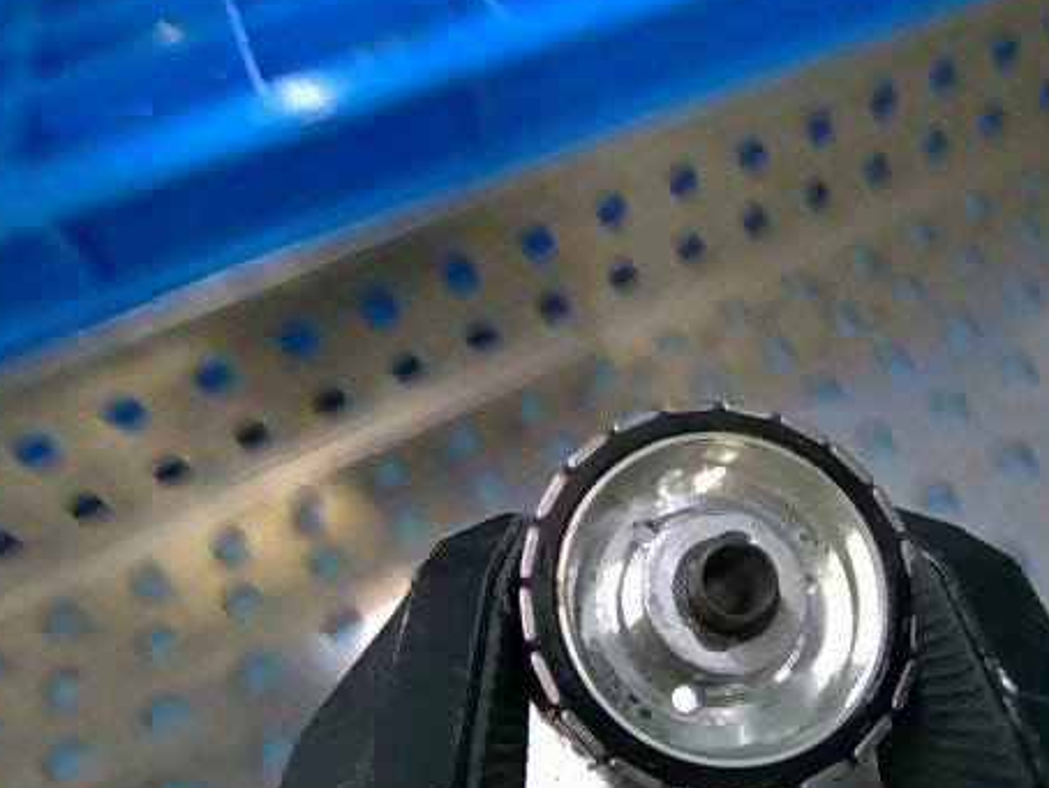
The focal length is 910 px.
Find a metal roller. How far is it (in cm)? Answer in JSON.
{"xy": [715, 599], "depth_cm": 8.2}
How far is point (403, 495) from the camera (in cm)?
15.4
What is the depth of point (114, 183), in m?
0.13
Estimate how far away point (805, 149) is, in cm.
17.1
